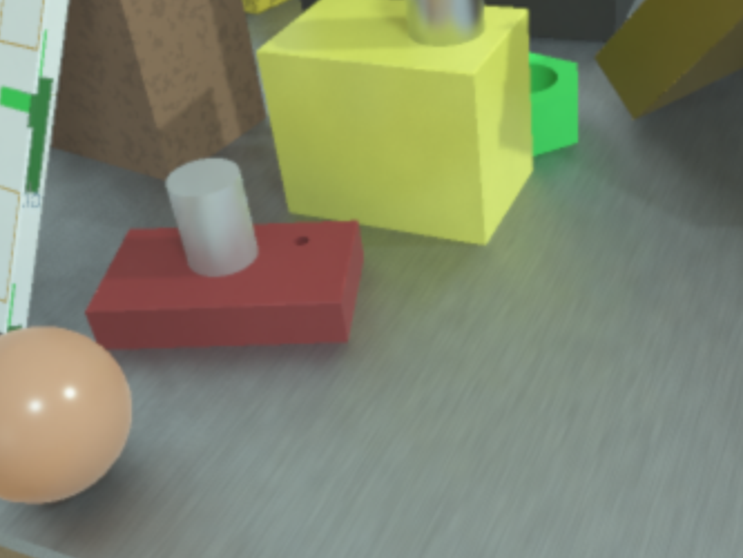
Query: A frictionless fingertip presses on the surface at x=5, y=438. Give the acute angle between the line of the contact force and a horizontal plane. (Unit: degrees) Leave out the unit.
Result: 29
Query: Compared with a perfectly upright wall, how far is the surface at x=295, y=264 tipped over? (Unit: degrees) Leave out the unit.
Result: 90
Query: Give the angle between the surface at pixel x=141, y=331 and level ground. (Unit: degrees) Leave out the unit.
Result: 90
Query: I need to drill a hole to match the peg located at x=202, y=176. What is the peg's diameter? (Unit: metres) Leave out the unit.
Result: 0.02
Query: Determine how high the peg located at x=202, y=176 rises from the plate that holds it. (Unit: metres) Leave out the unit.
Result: 0.03
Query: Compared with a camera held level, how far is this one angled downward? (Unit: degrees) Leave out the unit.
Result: 36
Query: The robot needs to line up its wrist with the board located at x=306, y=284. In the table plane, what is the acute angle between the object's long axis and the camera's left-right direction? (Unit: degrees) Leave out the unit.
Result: 6
